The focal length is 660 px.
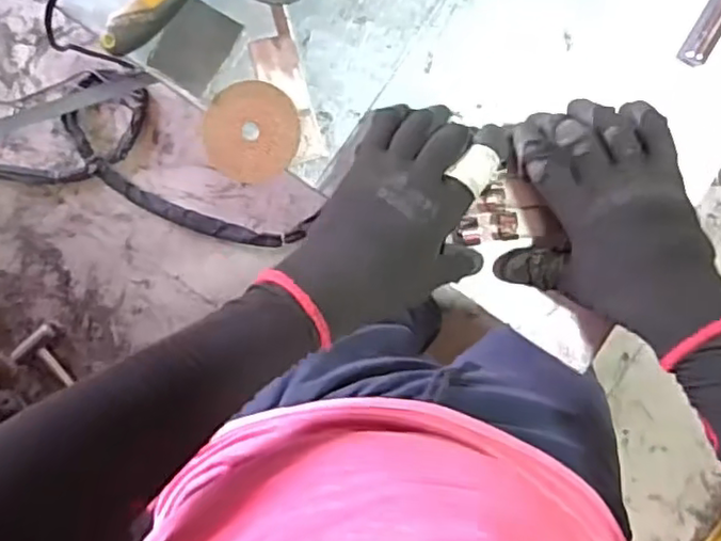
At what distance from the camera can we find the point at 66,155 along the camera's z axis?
5.001ft

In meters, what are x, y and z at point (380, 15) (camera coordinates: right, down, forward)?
(0.017, -0.216, 0.528)

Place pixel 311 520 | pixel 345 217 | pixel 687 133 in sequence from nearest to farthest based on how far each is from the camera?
pixel 311 520, pixel 345 217, pixel 687 133

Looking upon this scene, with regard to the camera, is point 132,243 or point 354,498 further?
point 132,243

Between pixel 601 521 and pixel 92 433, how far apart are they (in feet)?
1.196

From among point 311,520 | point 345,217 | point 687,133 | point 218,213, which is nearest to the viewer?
point 311,520

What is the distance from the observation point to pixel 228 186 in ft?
4.829

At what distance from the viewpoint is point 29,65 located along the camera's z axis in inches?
58.47

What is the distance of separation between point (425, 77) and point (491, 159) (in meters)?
0.102

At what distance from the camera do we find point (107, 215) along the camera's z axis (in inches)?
60.05

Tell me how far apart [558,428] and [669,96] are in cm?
29.7

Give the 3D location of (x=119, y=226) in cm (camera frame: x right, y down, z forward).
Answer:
(-52.9, -11.2, 152.8)

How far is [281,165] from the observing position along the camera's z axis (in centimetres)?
56.3

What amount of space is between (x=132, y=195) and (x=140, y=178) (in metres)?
0.046

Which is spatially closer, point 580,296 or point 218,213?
point 580,296

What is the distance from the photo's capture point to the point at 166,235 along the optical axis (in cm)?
150.6

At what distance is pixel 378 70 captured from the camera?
0.535 meters

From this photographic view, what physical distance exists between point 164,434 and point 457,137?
27.8cm

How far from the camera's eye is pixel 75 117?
1456 millimetres

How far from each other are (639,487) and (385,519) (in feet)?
4.406

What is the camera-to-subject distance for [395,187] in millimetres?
459

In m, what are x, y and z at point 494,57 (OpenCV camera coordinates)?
(0.113, -0.180, 0.526)
